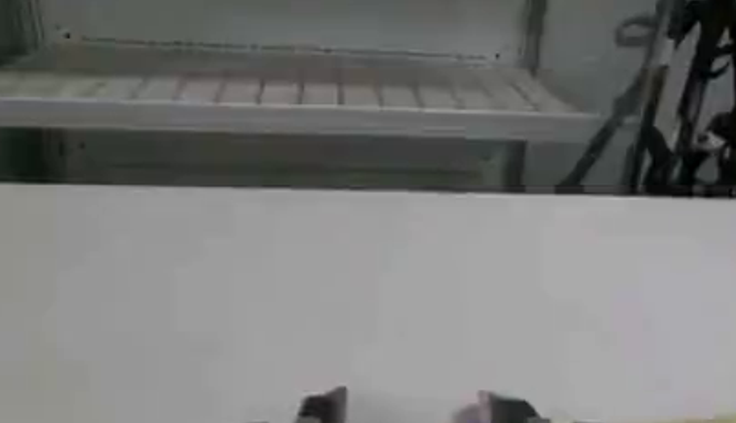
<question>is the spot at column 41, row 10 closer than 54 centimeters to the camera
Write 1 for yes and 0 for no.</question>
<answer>0</answer>
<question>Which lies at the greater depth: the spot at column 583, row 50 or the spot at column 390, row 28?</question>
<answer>the spot at column 390, row 28</answer>
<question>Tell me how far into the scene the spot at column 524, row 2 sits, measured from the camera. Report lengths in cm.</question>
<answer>about 116.2 centimeters</answer>
